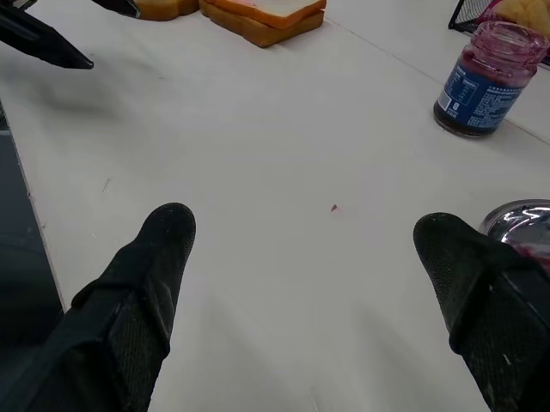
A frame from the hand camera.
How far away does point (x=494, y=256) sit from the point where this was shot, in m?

Depth: 0.073m.

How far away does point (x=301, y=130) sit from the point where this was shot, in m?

Depth: 0.279m.

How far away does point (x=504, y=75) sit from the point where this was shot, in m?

Depth: 0.257m.

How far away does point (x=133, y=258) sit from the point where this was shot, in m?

Depth: 0.072m.

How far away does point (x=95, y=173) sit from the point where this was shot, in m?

Depth: 0.231m.

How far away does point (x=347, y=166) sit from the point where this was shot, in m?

Depth: 0.256m.

